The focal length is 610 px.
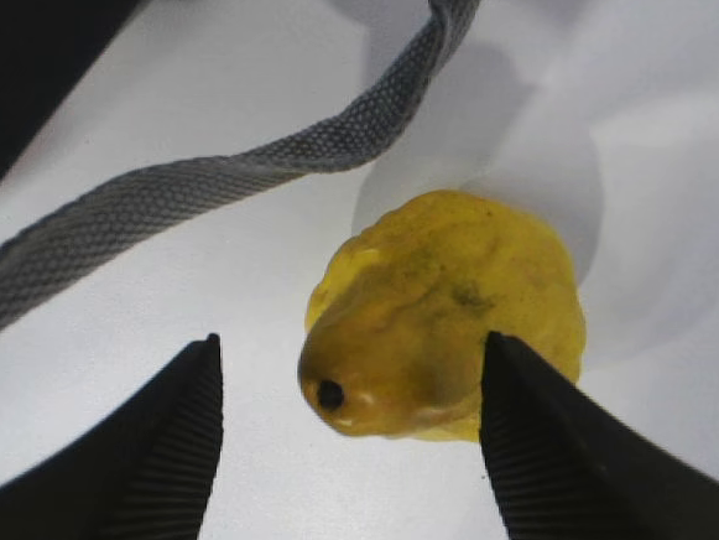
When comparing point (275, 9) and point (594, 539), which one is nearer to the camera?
point (594, 539)

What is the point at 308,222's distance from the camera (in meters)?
0.210

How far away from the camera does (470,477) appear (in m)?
0.216

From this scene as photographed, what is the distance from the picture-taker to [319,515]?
23.2cm

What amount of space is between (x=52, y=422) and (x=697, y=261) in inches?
9.58

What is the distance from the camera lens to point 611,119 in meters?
0.183

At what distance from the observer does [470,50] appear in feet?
0.624

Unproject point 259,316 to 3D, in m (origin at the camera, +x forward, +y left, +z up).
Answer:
(0.221, 0.036, -0.017)

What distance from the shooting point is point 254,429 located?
230 mm

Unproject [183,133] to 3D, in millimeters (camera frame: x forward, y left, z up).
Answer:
(213, 62, 48)

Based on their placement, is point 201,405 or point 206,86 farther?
point 206,86

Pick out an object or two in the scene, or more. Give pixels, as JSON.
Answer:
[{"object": "grey webbing handle", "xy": [203, 181]}]

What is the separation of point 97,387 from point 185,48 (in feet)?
0.439

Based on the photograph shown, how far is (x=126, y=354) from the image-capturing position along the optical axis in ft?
0.773

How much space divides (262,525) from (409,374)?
0.144 meters

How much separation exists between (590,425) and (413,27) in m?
0.145

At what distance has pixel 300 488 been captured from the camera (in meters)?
0.231

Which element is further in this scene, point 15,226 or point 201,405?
point 15,226
